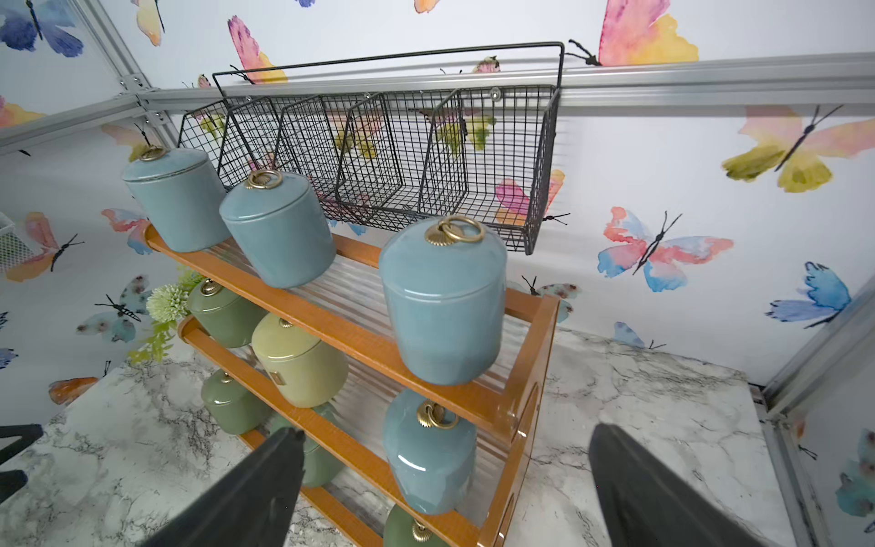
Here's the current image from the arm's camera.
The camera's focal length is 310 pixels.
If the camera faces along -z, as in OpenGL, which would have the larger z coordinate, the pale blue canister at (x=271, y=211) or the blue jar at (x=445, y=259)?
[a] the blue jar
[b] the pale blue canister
a
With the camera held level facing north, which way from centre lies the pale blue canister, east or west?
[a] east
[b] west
b
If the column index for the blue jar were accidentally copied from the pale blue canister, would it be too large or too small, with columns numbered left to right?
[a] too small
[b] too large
a
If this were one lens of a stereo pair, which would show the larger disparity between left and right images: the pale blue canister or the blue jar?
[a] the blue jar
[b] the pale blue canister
a
